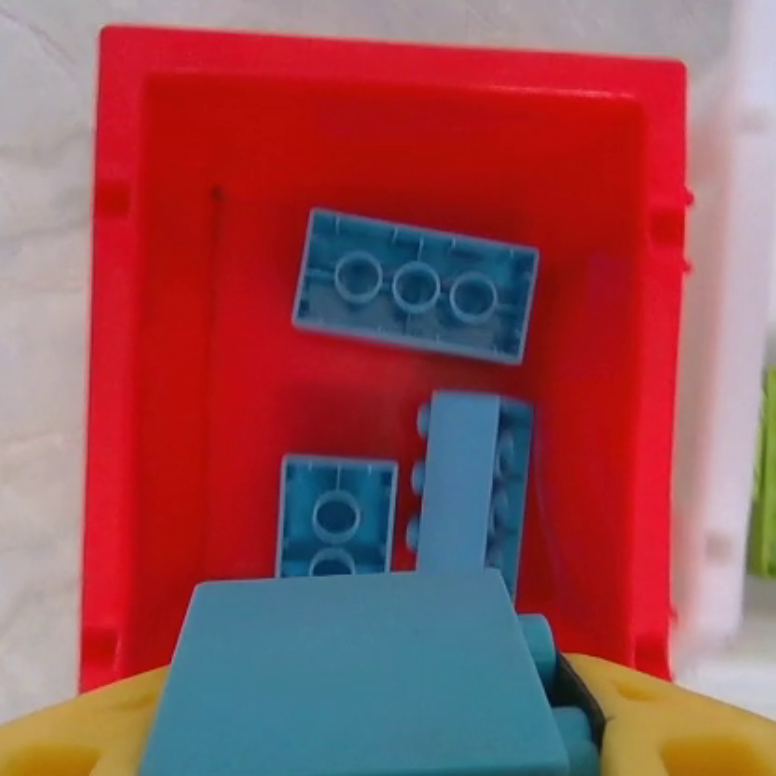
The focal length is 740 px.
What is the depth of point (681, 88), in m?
0.147
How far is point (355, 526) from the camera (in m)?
0.199
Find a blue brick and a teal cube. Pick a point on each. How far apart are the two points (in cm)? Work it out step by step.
Blue brick: at (377, 280), depth ≈ 19.8 cm
Teal cube: at (357, 724), depth ≈ 6.3 cm
Difference across the image ≈ 6.5 cm
Depth difference = 19.8 − 6.3 = 13.5 cm
Total distance = √(difference across the image² + depth difference²) = √(6.5² + 13.5²) = 15.0 cm
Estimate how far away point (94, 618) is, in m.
0.145
